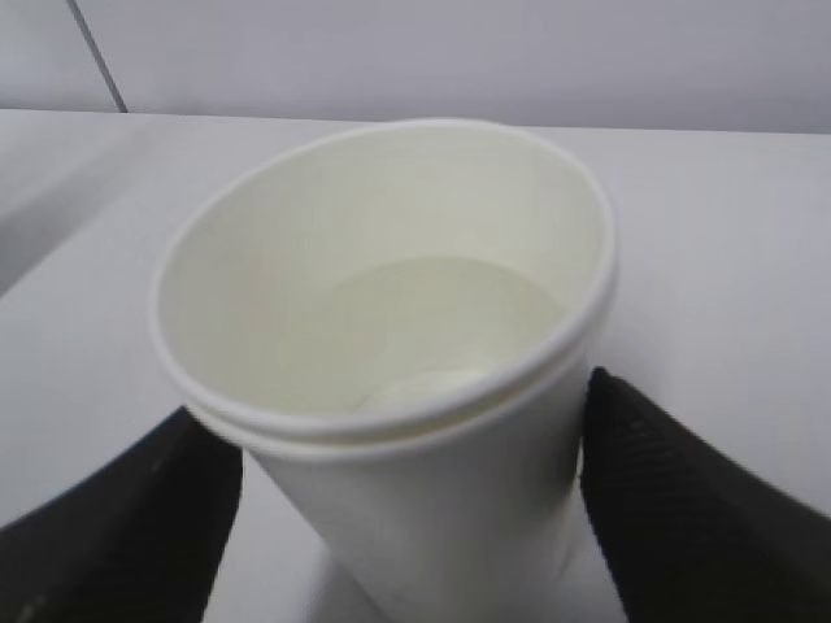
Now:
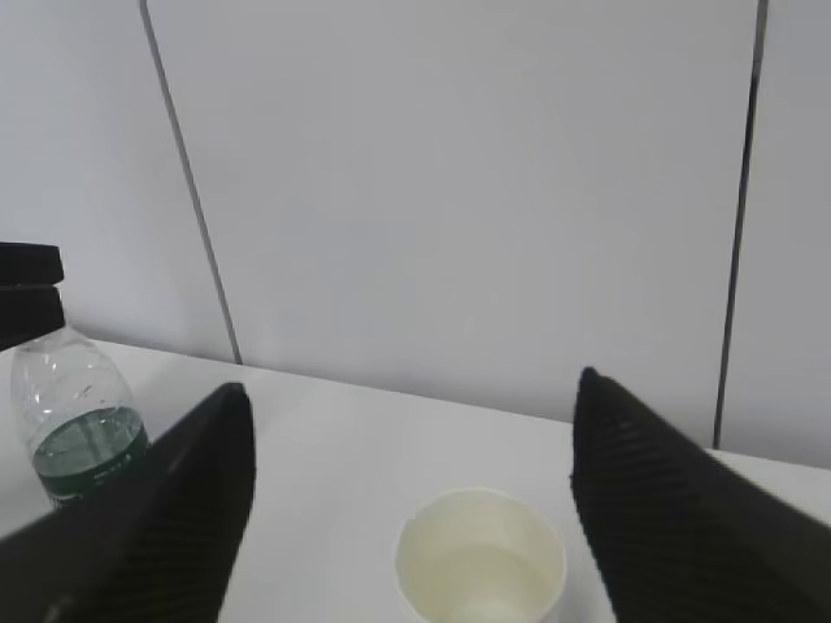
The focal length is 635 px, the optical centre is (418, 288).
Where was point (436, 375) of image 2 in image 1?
[393, 90]
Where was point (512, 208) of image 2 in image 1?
out of view
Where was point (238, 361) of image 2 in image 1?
[121, 108]
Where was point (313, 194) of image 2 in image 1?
out of view
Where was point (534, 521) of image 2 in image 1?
[527, 182]
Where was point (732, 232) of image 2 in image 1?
out of view
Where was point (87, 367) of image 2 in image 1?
out of view
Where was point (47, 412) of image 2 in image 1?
out of view
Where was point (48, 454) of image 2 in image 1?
out of view
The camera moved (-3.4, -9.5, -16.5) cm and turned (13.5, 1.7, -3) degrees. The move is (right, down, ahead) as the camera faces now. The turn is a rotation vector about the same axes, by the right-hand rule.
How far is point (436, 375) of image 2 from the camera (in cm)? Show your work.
In image 1: (393, 90)
Lens distortion: small
With the camera's turn undone = (393, 90) rotated by (-13.5, -1.7, 3) degrees = (382, 244)
Parallax in y = 244 − 375 = -131 px
Pixels from centre = 244 − 288 = -44 px
Depth = (focal length × move down − pixels from centre × move ahead) / parallax = (635 × (-9.5) − (-44) × (-16.5)) / (-131) = (-6032.5 − 726) / (-131) = -6758.5 / (-131) = 51.6 cm
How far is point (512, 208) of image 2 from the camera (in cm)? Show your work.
In image 1: out of view, so can't triangulate
Depth ≈ 41.7 cm
